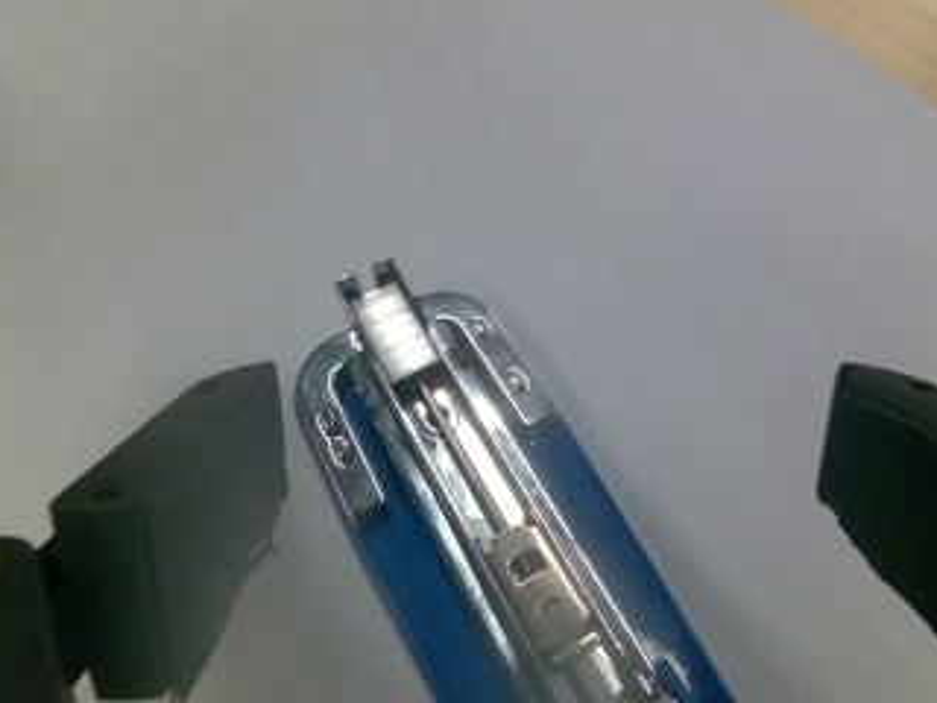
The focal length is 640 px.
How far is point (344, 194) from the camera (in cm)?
21.0
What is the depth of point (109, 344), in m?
0.18
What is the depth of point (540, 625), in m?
0.11
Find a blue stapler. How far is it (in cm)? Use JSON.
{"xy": [528, 596], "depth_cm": 11.5}
